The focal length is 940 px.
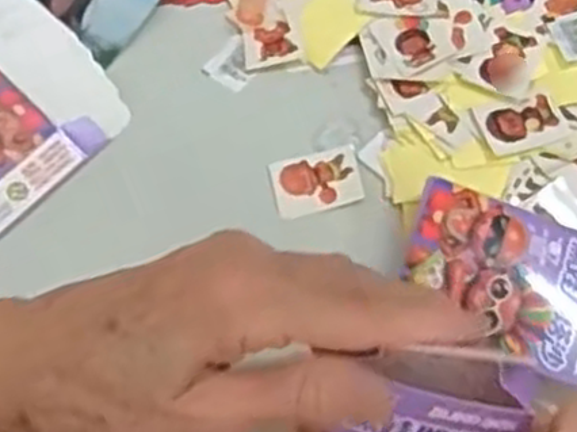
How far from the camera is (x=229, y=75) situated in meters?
0.474

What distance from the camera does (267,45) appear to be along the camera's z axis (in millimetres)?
476

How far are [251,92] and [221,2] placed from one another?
0.195 ft

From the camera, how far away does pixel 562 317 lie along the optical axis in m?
0.384

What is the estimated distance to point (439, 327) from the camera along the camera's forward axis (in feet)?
0.953

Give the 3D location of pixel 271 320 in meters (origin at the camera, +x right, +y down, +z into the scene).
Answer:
(-0.004, 0.030, 0.277)

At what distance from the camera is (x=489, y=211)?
15.78 inches

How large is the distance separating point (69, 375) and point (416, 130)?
225mm

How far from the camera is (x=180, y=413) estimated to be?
10.96 inches

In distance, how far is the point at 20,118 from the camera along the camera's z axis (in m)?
0.448

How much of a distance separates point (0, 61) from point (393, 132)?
184 mm

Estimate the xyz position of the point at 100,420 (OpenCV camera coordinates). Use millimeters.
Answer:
(-52, 57, 277)

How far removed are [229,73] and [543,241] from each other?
0.587ft

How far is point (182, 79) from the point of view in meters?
0.475

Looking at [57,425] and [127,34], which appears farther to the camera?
[127,34]

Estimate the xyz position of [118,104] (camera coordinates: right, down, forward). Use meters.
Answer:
(-0.081, -0.054, 0.468)

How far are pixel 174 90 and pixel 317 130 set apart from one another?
0.074 metres

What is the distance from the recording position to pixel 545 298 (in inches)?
15.25

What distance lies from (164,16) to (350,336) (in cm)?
26.3
